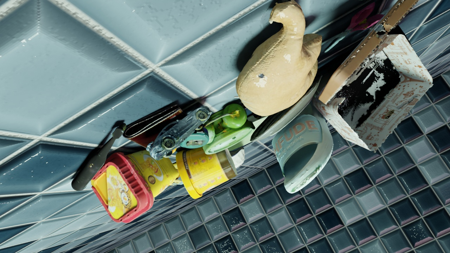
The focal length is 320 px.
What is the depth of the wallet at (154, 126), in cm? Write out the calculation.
Edges: (131, 141), (177, 103)
Real span across the view ≈ 9.8 cm
Span in the image = √((177 − 131)² + (141 − 103)²) = 60 px
Distance from the camera = focal length × real span ÷ span in the image = 320 × 9.8 ÷ 60 = 52.3 cm
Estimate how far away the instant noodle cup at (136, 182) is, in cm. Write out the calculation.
Edges: (107, 212), (168, 158)
Real span across the view ≈ 15.5 cm
Span in the image = √((168 − 107)² + (212 − 158)²) = 81 px
Distance from the camera = focal length × real span ÷ span in the image = 320 × 15.5 ÷ 81 = 61.2 cm
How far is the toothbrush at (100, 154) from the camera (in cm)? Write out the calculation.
Edges: (125, 124), (73, 189)
Real span across the view ≈ 13.4 cm
Span in the image = √((125 − 73)² + (189 − 124)²) = 83 px
Distance from the camera = focal length × real span ÷ span in the image = 320 × 13.4 ÷ 83 = 51.7 cm
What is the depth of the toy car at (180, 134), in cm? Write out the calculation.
Edges: (151, 156), (205, 106)
Real span across the view ≈ 11.7 cm
Span in the image = √((205 − 151)² + (156 − 106)²) = 74 px
Distance from the camera = focal length × real span ÷ span in the image = 320 × 11.7 ÷ 74 = 50.6 cm
